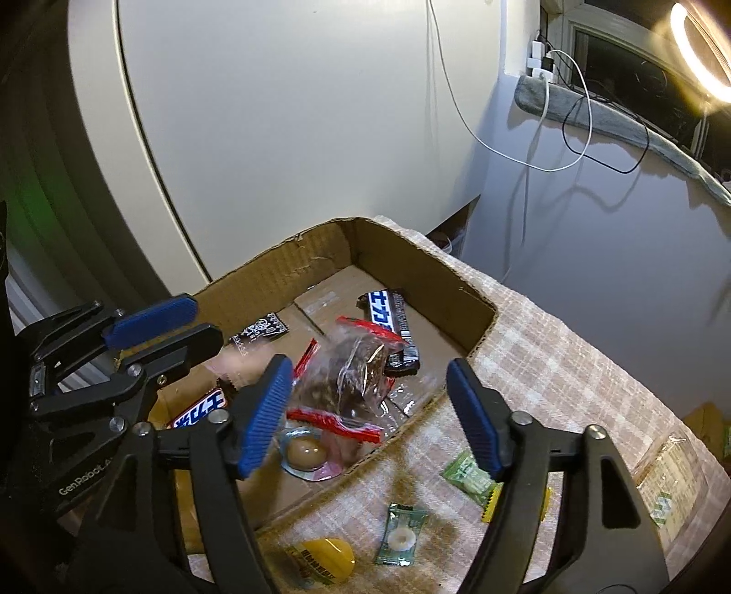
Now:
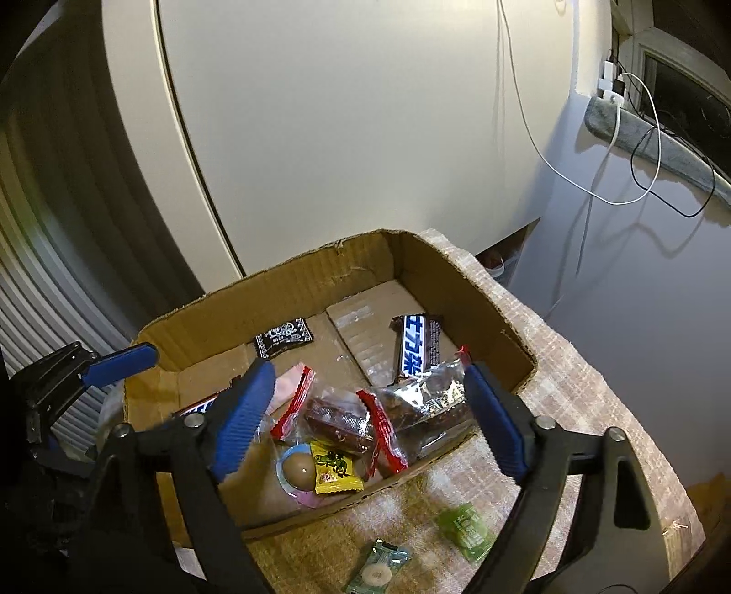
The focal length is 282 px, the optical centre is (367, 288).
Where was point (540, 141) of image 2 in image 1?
[473, 123]
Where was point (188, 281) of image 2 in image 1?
[153, 301]
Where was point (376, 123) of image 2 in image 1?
[319, 123]
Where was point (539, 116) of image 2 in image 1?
[470, 100]
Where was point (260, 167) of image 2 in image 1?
[218, 175]
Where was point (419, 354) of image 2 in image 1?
[388, 323]
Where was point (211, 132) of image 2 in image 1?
[172, 145]
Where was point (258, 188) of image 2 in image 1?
[218, 194]
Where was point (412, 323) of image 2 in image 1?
[377, 298]
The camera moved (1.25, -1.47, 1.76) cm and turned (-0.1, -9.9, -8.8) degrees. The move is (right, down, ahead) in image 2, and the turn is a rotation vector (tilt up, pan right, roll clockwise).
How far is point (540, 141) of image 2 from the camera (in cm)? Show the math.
In image 1: (473, 123)
Lens distortion: too large to triangulate
Estimated depth ≈ 38.3 cm
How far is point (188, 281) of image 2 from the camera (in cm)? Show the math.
In image 1: (153, 301)
Lens distortion: too large to triangulate
Estimated depth ≈ 34.8 cm
